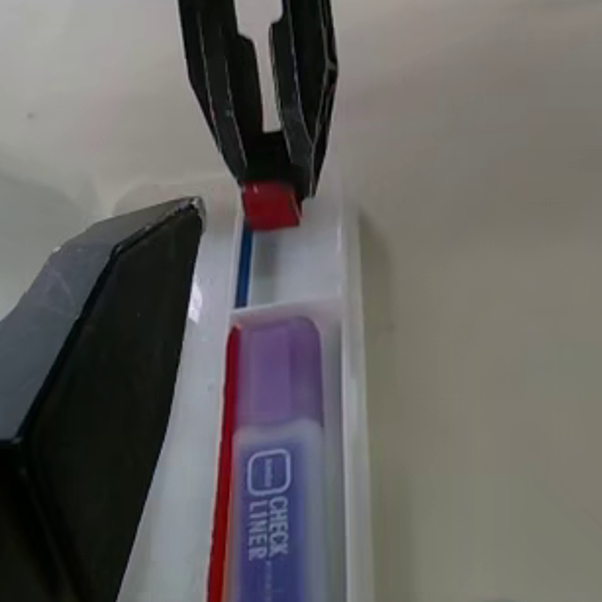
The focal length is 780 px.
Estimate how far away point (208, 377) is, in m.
0.243
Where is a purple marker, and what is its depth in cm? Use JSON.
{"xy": [277, 532], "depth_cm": 19.6}
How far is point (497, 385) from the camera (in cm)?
22.7
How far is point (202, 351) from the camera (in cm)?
24.8
